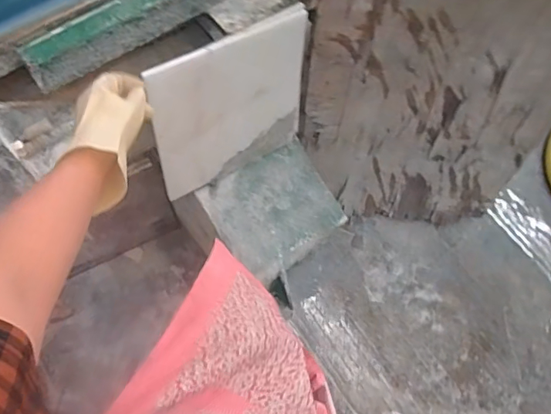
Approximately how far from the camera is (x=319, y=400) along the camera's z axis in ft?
2.154

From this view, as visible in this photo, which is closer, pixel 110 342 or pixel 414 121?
pixel 414 121

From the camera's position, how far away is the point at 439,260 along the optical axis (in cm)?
137.0

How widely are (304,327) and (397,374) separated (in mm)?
270

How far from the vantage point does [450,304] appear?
1.316 meters

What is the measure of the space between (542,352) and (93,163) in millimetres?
1277

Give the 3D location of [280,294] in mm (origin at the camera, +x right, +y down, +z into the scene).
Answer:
(12, 229, 1228)

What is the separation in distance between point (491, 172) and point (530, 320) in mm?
425

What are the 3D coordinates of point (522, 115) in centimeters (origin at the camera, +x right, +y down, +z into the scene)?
(51.4, -18.7, 103.6)

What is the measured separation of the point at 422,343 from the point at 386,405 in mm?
192

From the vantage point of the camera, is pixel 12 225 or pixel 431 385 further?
pixel 431 385

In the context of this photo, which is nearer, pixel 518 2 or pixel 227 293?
pixel 227 293

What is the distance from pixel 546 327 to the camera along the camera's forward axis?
129.1cm

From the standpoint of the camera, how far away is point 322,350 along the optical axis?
1253mm

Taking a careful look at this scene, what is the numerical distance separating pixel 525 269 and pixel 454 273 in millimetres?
206

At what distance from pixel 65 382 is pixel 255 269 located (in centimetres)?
65.4

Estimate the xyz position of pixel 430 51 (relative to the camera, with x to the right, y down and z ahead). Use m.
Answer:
(0.289, -0.288, 0.932)

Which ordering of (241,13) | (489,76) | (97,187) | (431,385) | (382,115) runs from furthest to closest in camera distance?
(431,385)
(382,115)
(489,76)
(241,13)
(97,187)

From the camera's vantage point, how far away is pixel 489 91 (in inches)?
39.16

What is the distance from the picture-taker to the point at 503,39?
90.1 cm

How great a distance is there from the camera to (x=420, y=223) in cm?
141.1

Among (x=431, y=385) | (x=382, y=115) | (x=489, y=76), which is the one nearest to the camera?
(x=489, y=76)

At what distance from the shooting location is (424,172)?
4.031 ft
